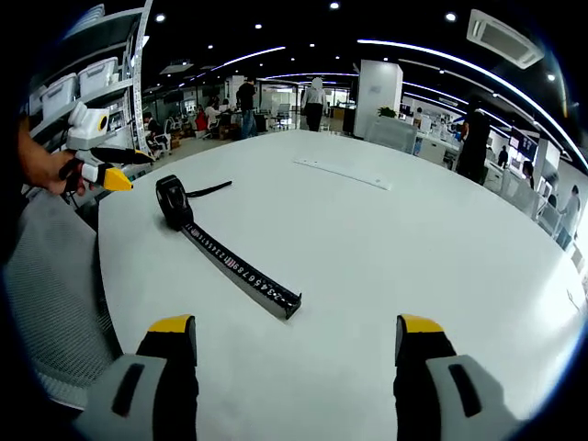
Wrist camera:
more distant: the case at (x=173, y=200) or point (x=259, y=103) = Point (x=259, y=103)
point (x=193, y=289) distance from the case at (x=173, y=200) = 0.15 m
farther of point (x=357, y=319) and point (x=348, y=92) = Point (x=348, y=92)
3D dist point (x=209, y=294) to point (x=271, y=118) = 5.69 m
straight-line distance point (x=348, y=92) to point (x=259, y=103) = 2.76 m
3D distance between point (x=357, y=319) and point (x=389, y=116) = 3.58 m
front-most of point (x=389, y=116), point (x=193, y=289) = Point (x=193, y=289)
